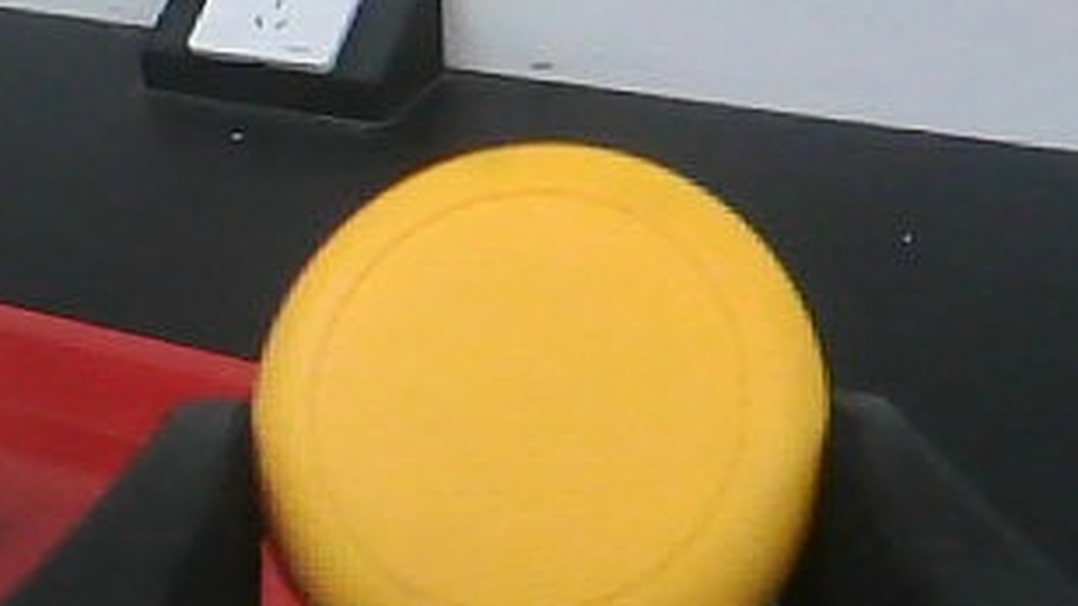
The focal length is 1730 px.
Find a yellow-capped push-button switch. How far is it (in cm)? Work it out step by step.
Position in the image: (540, 390)
Edge pixels: (257, 434), (820, 434)
Span in the image = 820 - 257 = 563 px
Actual span ~ 3.5 cm
Depth = focal length * actual span / span in the image = 1730 * 3.5 / 563 = 10.8 cm
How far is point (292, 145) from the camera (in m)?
0.89
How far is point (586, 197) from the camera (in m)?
0.12
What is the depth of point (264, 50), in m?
0.93
